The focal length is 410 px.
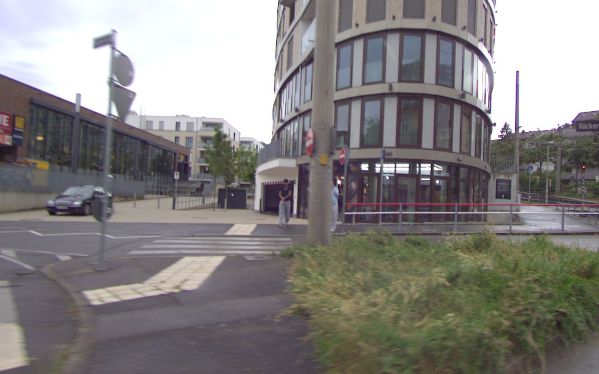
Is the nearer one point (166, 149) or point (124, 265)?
point (124, 265)

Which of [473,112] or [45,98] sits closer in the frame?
[473,112]

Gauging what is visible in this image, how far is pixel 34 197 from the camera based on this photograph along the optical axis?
23241 millimetres

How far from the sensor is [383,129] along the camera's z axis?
61.1 ft

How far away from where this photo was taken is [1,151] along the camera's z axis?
31.7m

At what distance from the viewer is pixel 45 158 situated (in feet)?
113

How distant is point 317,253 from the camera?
7.54 metres

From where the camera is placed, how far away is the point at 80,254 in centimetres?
954

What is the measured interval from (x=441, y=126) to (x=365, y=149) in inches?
249

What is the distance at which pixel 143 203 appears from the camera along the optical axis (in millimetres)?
34021

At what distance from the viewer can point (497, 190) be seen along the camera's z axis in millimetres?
26218

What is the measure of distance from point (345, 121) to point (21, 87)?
82.4ft

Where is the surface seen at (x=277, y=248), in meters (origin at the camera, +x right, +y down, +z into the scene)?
(-0.58, 1.57, 10.96)

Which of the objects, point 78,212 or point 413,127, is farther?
point 78,212

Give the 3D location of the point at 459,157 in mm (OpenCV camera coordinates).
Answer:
(7444, -1307, 18816)

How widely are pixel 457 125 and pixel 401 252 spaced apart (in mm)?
13156

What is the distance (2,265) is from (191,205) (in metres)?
28.2

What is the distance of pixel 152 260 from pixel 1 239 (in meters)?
5.77

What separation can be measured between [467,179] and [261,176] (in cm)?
1530

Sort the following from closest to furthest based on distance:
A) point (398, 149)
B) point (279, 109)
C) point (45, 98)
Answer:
1. point (398, 149)
2. point (279, 109)
3. point (45, 98)

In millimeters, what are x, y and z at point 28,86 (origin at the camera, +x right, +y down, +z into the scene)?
(-20600, -7337, 32206)

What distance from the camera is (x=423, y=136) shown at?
18370 millimetres

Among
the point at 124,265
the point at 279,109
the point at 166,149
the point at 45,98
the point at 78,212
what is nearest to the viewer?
the point at 124,265
